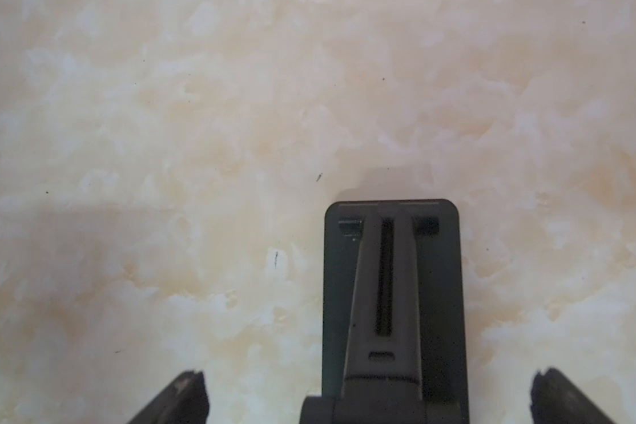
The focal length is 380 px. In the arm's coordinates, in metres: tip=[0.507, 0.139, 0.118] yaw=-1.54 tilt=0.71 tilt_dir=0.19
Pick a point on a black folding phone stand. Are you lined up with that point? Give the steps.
Black folding phone stand: pixel (393, 298)
Where the gripper would land, going straight down: (361, 393)
Offset right in the image: about 0.006 m
Offset up in the image: about 0.018 m
Image right, in the arm's axes = (cos(yaw), sin(yaw)) = (cos(-1.54), sin(-1.54)) = (0.031, -1.000)
Image up, in the arm's axes = (-sin(yaw), cos(yaw)) = (1.000, 0.031)
Move = offset right * image right + offset up * image up = 0.006 * (0.031, -1.000) + 0.018 * (1.000, 0.031) = (0.018, -0.005) m
Goal = tip + move = (0.507, 0.139) + (0.018, -0.005) = (0.525, 0.134) m
Distance to move = sqrt(0.018^2 + (-0.005)^2) = 0.019 m
Lined up (within 0.02 m)? 0.019 < 0.02, so yes
